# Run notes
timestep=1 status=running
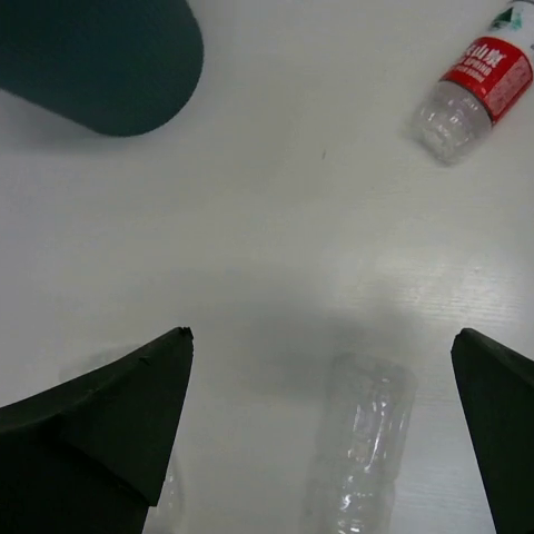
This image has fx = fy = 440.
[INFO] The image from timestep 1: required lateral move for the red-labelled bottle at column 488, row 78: right
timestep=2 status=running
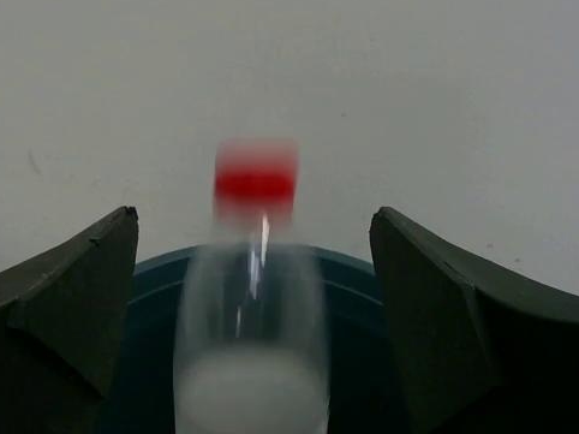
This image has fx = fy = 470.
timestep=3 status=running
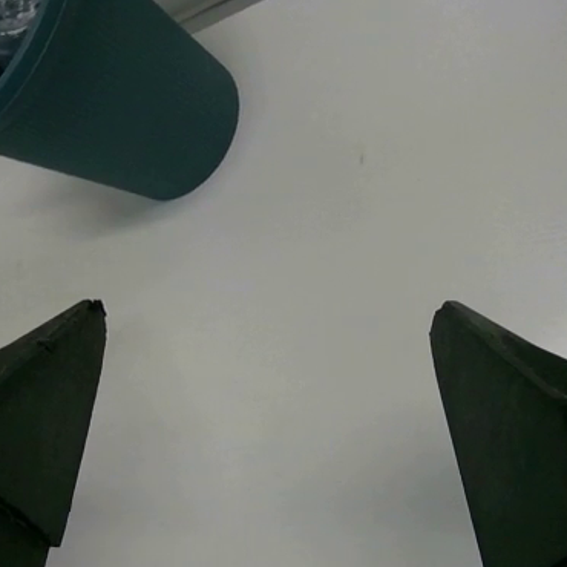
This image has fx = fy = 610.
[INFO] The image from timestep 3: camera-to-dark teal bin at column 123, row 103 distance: 49 centimetres
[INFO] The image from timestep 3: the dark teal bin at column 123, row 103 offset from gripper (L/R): left 12 centimetres
